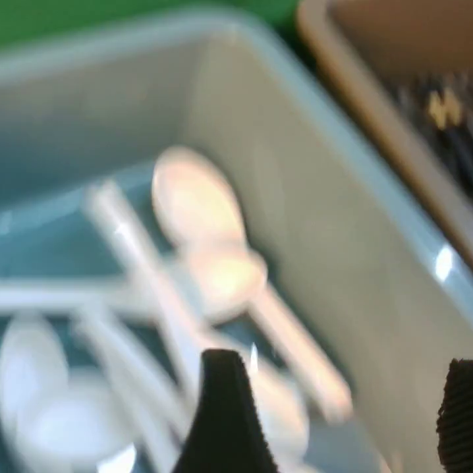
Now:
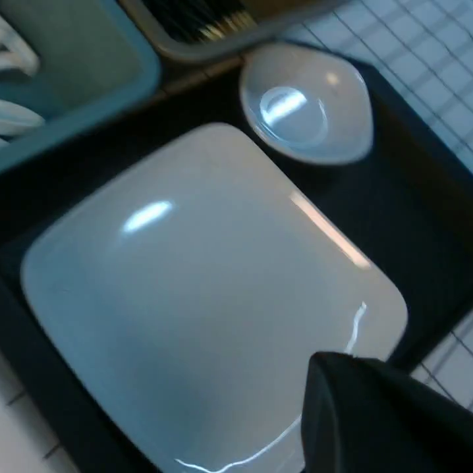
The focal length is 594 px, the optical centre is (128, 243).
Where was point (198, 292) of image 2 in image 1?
out of view
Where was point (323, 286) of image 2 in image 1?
out of view
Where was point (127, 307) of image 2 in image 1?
out of view
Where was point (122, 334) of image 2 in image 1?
out of view
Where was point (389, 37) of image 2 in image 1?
out of view
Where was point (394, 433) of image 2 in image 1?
on the gripper
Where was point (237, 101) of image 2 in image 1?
out of view
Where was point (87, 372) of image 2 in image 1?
out of view
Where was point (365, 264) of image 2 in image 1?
out of view
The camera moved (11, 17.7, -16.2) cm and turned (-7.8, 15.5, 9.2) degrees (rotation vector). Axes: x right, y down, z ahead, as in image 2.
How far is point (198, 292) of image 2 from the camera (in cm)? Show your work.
In image 1: out of view, so can't triangulate
Depth ≈ 43.7 cm
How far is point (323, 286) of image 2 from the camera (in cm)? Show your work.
In image 1: out of view, so can't triangulate
Depth ≈ 46.8 cm
